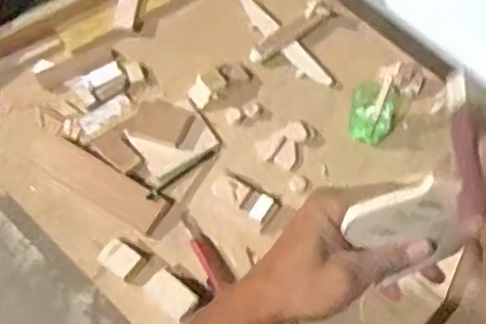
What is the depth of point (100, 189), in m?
0.794
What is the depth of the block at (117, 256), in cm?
76.1
